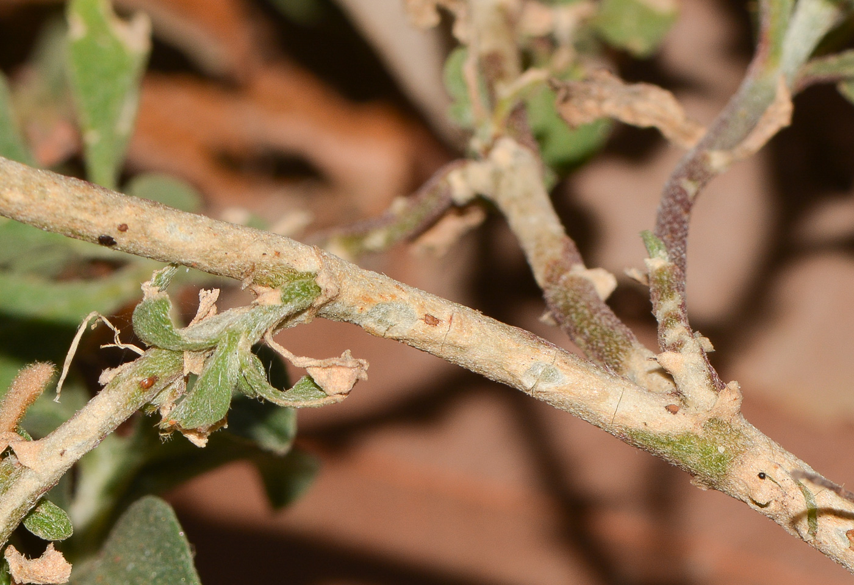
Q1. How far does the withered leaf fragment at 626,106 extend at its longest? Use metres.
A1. around 0.014 m

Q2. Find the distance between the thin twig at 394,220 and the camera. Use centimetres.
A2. around 12.0 cm

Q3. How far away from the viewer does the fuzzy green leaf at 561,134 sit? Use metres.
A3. around 0.128 m

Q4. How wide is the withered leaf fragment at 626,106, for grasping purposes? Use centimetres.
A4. around 0.3 cm

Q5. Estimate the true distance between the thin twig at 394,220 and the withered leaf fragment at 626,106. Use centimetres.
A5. around 2.6 cm

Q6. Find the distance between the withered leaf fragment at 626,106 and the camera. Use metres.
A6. around 0.109 m

